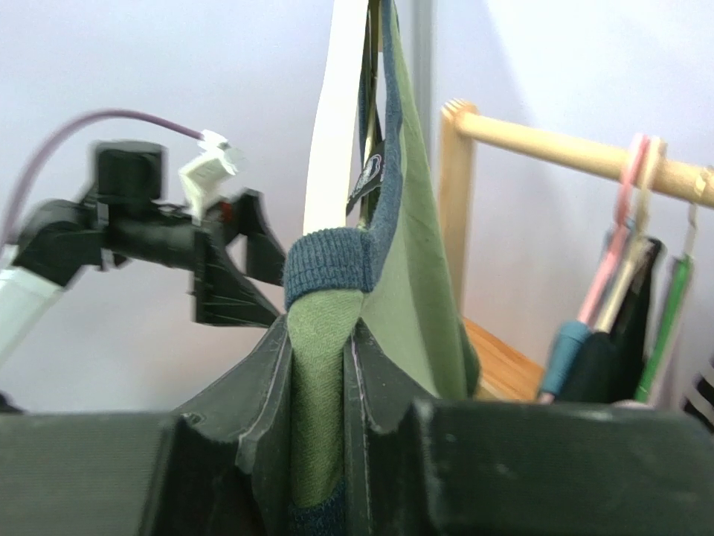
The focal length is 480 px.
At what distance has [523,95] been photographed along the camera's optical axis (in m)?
0.840

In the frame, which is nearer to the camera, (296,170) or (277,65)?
(277,65)

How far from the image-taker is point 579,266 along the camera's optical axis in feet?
2.853

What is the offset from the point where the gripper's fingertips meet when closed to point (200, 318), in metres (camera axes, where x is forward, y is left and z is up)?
(0.305, 0.139, -0.032)

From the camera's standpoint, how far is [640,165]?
43.9cm

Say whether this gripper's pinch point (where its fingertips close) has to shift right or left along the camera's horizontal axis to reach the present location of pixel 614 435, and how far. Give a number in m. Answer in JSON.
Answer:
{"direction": "right", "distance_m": 0.031}

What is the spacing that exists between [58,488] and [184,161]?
843mm

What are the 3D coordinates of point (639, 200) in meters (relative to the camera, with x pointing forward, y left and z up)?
(0.447, -0.251, 0.060)

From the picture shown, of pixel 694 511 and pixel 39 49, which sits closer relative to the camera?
pixel 694 511

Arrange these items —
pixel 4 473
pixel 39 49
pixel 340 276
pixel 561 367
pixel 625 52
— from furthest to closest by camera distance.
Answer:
pixel 625 52 > pixel 39 49 > pixel 561 367 > pixel 340 276 > pixel 4 473

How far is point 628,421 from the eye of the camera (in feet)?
0.115

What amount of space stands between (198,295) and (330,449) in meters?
0.366

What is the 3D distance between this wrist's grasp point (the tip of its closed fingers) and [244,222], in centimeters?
39.8

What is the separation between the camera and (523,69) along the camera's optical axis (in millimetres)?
825

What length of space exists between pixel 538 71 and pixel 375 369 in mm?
837

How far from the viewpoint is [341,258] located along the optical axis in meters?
0.127

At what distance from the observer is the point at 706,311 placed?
71.8cm

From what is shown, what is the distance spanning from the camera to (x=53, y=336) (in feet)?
2.608

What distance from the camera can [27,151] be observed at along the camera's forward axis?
0.664 metres

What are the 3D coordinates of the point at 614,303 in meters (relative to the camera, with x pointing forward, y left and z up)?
(0.431, -0.221, -0.030)

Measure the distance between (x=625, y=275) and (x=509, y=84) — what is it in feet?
1.707

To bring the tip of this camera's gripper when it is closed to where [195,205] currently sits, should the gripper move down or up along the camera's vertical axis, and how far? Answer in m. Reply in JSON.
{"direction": "up", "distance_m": 0.076}

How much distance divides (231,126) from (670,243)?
28.05 inches

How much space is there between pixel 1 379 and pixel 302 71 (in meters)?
0.757

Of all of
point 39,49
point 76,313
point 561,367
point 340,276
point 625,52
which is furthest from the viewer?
point 76,313

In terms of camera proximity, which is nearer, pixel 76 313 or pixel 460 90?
pixel 76 313

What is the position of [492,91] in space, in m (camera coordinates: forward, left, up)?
(0.891, -0.244, 0.321)
